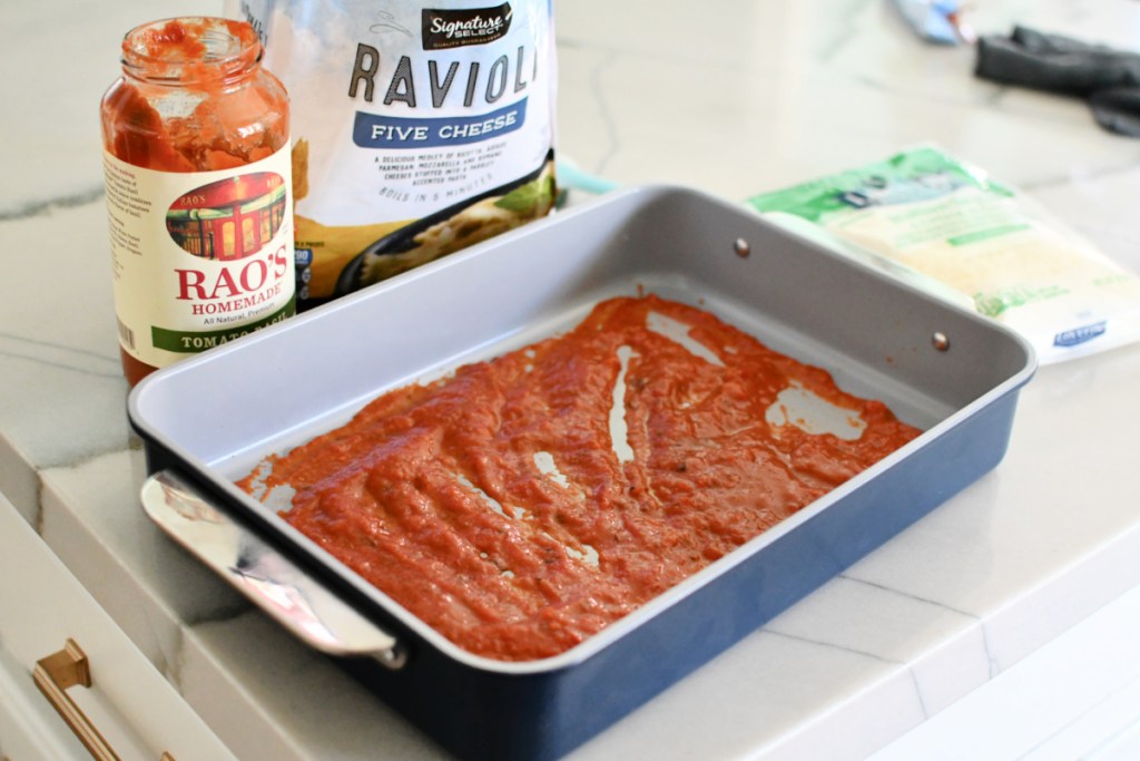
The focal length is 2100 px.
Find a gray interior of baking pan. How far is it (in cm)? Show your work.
Location: (554, 296)
Edges: (137, 392), (1012, 338)
Size in pixels = √((1012 - 137)² + (392 - 338)²) = 877 px
True size ≈ 44.0 cm
Depth = focal length × true size / size in pixels = 2100 × 44.0 / 877 = 105.4 cm
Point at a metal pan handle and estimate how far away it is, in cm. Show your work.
Location: (265, 573)
Edges: (144, 484), (399, 666)
Size in pixels = √((399 - 144)² + (666 - 484)²) = 313 px
True size ≈ 12.2 cm
Depth = focal length × true size / size in pixels = 2100 × 12.2 / 313 = 81.9 cm
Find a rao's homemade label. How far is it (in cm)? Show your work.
Location: (199, 255)
Edges: (125, 349), (282, 148)
Size in pixels = √((282 - 125)² + (349 - 148)²) = 255 px
True size ≈ 11.2 cm
Depth = focal length × true size / size in pixels = 2100 × 11.2 / 255 = 92.2 cm
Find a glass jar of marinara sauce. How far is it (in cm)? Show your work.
Location: (196, 192)
Edges: (193, 352), (199, 17)
Size in pixels = √((199 - 193)² + (352 - 17)²) = 335 px
True size ≈ 14.5 cm
Depth = focal length × true size / size in pixels = 2100 × 14.5 / 335 = 90.9 cm
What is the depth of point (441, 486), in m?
0.940
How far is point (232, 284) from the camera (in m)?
0.933
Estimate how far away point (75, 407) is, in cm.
99.5
